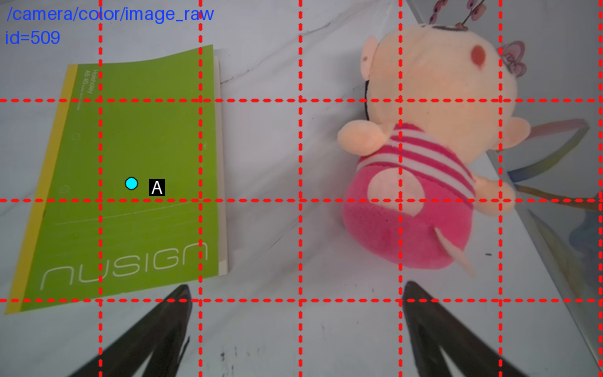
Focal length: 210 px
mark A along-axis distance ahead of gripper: 0.099 m
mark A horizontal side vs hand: Left
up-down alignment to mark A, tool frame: Up 0.007 m
